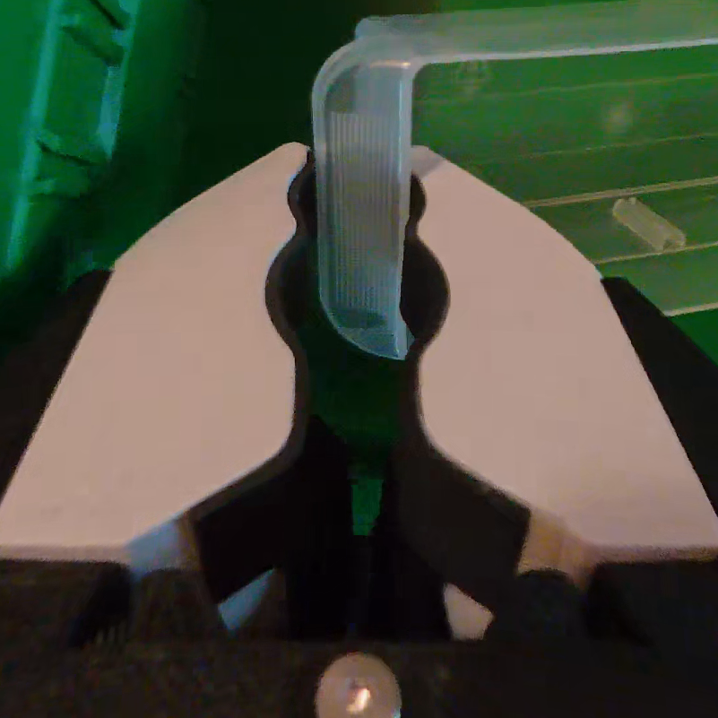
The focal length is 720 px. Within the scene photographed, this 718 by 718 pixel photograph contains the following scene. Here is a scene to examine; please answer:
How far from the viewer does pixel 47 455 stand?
0.075m

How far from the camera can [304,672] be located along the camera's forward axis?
58 mm

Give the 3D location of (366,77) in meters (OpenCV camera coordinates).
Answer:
(0.001, -0.044, 0.105)

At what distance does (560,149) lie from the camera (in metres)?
0.159

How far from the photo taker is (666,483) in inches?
2.89

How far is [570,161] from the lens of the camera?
160mm

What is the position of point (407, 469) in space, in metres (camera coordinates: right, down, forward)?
(0.005, 0.010, 0.081)

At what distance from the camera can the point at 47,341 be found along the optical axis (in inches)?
3.36

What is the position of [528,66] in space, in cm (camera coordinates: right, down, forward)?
(3.9, -6.8, 15.4)

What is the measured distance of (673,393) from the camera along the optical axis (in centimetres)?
8.1

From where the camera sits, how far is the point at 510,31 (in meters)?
0.121

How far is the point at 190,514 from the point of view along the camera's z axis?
0.231 ft
